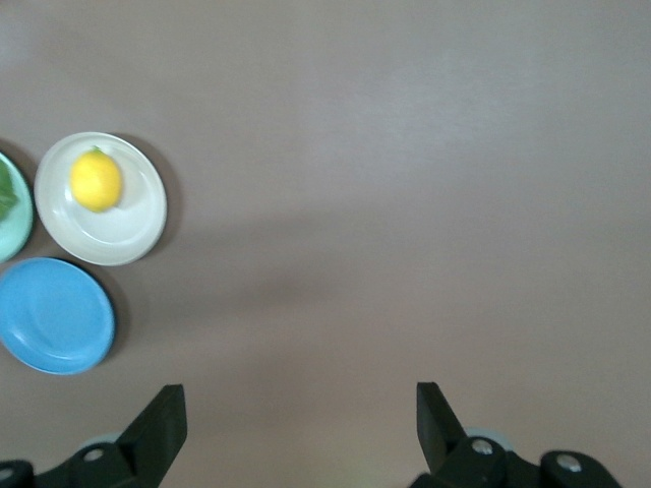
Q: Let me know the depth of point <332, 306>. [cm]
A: 61.1 cm
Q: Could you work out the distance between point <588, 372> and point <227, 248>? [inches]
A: 23.3 in
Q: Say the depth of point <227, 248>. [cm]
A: 60.4 cm
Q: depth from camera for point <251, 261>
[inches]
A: 23.8 in
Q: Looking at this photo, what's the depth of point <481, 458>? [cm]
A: 9.9 cm
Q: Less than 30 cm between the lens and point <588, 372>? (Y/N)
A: N
